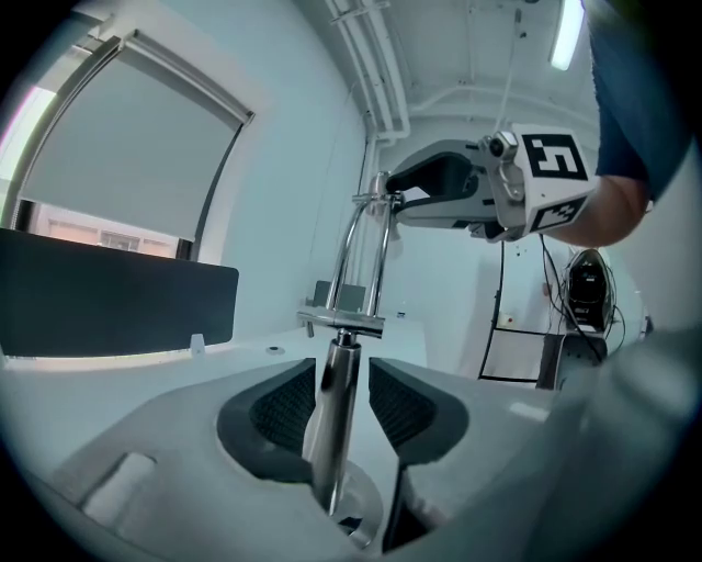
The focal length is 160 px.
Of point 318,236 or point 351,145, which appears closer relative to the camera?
point 318,236

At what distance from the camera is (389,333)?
3.045 feet

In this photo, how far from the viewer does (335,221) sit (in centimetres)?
115.5

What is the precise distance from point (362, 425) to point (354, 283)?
1189 millimetres

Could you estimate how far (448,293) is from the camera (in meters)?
1.43

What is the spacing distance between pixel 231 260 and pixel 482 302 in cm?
188.0

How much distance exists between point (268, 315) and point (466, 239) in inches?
69.25

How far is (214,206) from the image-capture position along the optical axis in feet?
1.75

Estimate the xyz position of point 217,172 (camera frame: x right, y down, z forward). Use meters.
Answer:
(-0.576, -0.465, 0.536)

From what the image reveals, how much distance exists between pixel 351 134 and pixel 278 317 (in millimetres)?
1586

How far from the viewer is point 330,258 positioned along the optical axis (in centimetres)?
116.8

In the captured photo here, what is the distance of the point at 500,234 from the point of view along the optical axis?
0.13m

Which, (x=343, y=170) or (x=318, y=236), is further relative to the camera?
(x=343, y=170)

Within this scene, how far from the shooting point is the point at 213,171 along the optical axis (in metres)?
0.52

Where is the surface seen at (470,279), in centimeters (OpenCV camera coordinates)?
(114.7, 0.4, 137.5)

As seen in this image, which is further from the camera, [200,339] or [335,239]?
[335,239]

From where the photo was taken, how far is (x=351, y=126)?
117.7 centimetres

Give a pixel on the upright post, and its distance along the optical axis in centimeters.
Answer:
(336, 406), 10.5 centimeters
